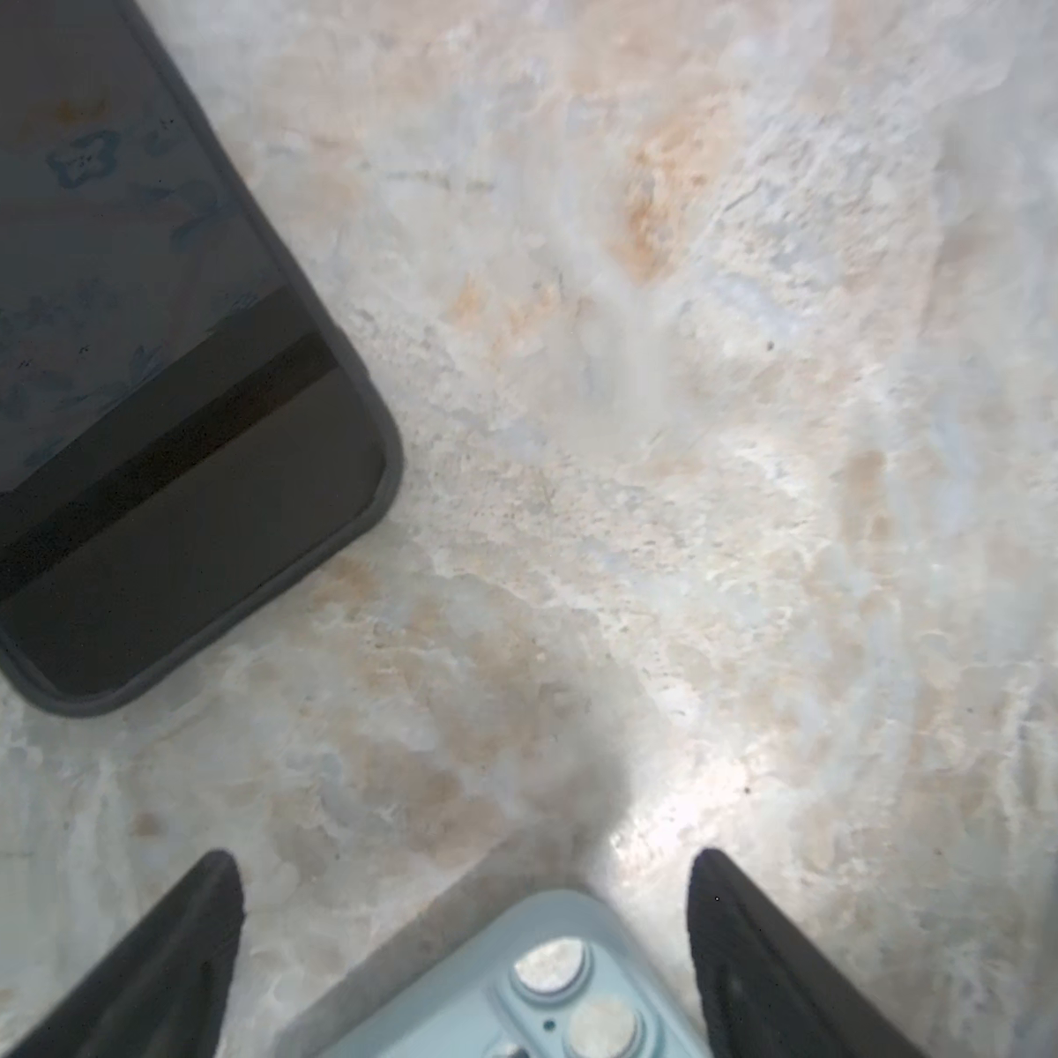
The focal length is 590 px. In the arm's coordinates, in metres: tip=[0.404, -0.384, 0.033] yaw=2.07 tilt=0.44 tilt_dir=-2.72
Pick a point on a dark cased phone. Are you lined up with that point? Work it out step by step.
Dark cased phone: pixel (17, 349)
Where the gripper would land: (453, 828)
Gap right in the picture: about -0.071 m
Gap up in the picture: about 0.081 m
Picture right, in the arm's axes = (cos(yaw), sin(yaw)) = (cos(2.07), sin(2.07)) = (-0.479, 0.878)
Picture up, in the arm's axes = (-sin(yaw), cos(yaw)) = (-0.878, -0.479)
Move = gap right * picture right + gap up * picture up = -0.071 * (-0.479, 0.878) + 0.081 * (-0.878, -0.479) = (-0.037, -0.101) m
Goal = tip + move = (0.404, -0.384) + (-0.037, -0.101) = (0.367, -0.485) m
Distance to move = sqrt((-0.037)^2 + (-0.101)^2) = 0.108 m
Lined up (within 0.02 m)? 0.108 >= 0.02, so no
